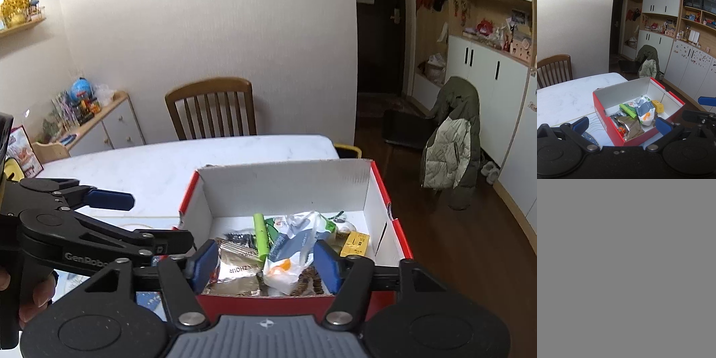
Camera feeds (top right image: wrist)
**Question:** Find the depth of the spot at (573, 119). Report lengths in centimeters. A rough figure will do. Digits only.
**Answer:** 36

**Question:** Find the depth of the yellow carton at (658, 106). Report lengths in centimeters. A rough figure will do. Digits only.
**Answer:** 39

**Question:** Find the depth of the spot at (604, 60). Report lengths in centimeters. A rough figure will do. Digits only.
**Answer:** 138

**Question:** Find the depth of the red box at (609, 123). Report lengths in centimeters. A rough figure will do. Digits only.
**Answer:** 27

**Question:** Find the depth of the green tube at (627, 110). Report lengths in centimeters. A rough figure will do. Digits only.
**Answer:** 38

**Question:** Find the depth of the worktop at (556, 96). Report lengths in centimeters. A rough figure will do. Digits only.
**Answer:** 44

